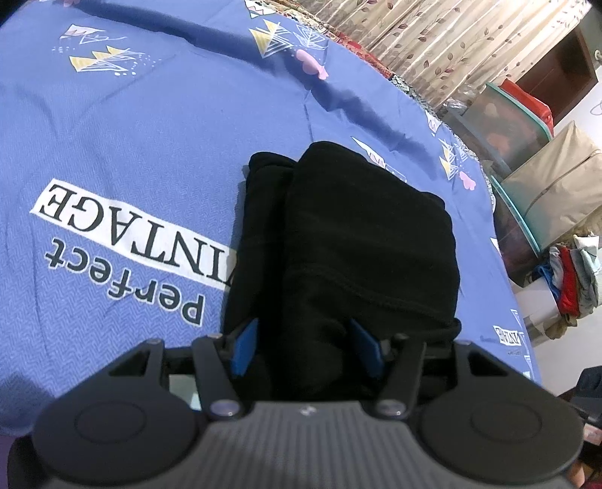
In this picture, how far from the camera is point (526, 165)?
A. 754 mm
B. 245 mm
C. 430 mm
A. 754 mm

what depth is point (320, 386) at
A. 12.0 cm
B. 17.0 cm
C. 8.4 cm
A. 12.0 cm

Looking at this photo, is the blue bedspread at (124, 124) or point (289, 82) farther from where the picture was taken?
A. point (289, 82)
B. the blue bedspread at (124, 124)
A. point (289, 82)

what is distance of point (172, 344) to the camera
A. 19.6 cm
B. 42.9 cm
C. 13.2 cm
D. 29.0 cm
C. 13.2 cm

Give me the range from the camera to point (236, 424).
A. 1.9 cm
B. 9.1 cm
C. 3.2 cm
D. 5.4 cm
D. 5.4 cm

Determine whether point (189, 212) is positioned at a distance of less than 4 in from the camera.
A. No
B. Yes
A. No

